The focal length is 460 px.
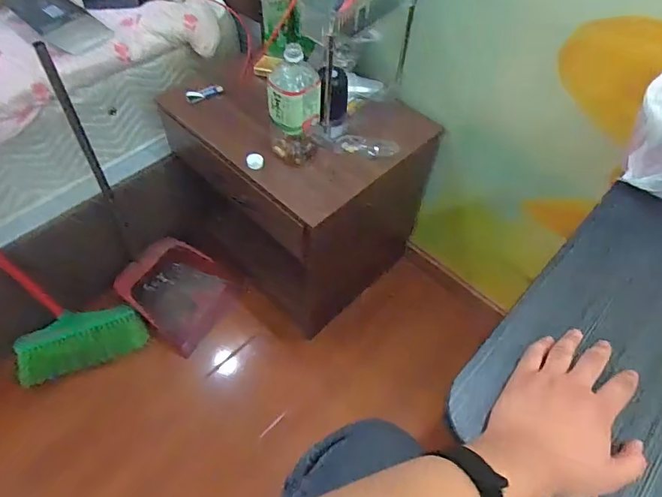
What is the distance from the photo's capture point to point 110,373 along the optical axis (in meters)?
1.161

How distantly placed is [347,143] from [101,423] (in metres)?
0.944

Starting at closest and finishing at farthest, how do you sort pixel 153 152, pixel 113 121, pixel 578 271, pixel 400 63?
pixel 578 271
pixel 400 63
pixel 113 121
pixel 153 152

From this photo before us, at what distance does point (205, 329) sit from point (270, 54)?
72.6cm

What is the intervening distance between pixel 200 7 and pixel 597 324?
1013 mm

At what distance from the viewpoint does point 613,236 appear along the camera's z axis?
584 millimetres

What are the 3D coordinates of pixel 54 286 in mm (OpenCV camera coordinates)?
(-686, 94, 1138)

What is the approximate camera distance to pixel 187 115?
94.5 cm

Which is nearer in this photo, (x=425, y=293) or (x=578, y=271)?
(x=578, y=271)

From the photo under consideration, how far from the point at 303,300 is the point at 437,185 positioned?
0.408 meters

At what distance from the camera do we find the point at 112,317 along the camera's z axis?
110.4cm

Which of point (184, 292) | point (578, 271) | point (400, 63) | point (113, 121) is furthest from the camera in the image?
point (184, 292)

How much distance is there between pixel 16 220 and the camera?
970 mm

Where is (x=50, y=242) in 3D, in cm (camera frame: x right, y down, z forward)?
(-64.0, -1.5, 104.8)

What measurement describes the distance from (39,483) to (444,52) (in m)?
1.344

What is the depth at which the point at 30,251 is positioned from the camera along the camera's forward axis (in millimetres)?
1006

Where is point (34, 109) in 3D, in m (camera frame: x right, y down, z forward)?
(-0.565, -0.265, 0.873)

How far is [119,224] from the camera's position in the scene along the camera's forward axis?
118.4 cm

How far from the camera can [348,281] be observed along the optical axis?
1.109 m

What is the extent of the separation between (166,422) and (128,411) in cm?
10.1

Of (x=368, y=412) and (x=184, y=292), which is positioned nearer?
(x=368, y=412)

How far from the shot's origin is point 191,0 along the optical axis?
1038 millimetres

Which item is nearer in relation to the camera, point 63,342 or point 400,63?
point 400,63
